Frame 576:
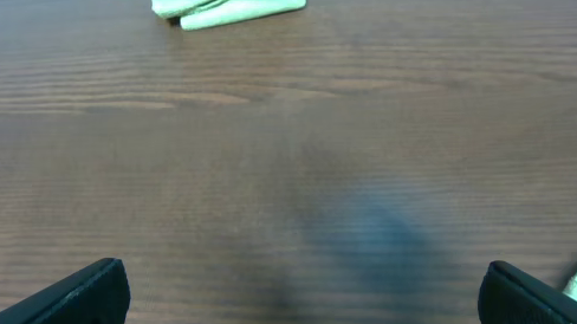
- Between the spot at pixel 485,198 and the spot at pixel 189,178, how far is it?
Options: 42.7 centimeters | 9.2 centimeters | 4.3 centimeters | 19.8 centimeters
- 19.8 centimeters
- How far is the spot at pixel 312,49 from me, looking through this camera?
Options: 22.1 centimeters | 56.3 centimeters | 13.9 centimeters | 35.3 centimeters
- 35.3 centimeters
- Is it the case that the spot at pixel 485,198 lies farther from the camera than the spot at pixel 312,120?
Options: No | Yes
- No
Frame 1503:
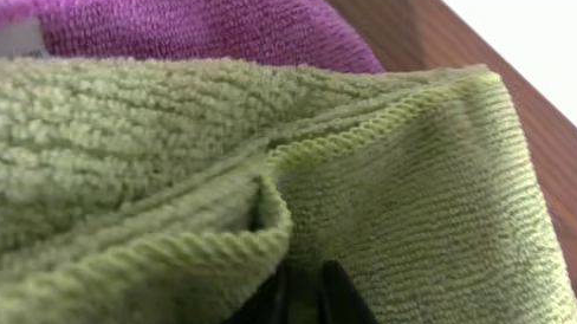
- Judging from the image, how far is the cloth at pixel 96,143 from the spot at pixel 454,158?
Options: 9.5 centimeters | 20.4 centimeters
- 9.5 centimeters
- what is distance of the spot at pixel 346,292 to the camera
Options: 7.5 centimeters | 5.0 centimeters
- 7.5 centimeters
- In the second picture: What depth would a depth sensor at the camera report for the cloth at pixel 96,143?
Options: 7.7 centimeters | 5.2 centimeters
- 7.7 centimeters
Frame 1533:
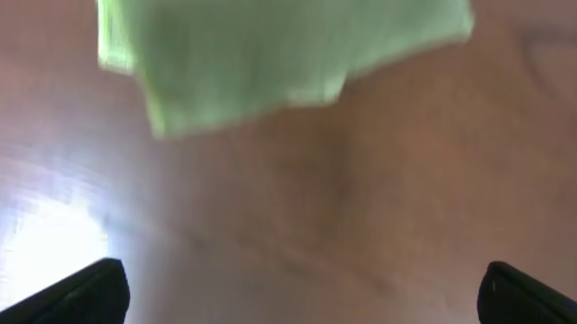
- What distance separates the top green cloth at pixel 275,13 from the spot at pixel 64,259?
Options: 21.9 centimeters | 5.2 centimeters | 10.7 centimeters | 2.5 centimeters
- 21.9 centimeters
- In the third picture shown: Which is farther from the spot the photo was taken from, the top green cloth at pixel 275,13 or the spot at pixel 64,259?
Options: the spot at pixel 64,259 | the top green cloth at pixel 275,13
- the spot at pixel 64,259
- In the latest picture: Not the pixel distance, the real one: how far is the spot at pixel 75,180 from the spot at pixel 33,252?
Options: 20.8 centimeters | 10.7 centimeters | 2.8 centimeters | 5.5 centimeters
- 5.5 centimeters
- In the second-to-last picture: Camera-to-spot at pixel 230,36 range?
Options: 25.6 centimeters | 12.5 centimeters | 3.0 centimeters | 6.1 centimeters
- 12.5 centimeters
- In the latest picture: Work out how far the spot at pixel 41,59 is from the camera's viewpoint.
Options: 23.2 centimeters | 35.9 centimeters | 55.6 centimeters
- 23.2 centimeters
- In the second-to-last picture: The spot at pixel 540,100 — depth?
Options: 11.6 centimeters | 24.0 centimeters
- 24.0 centimeters
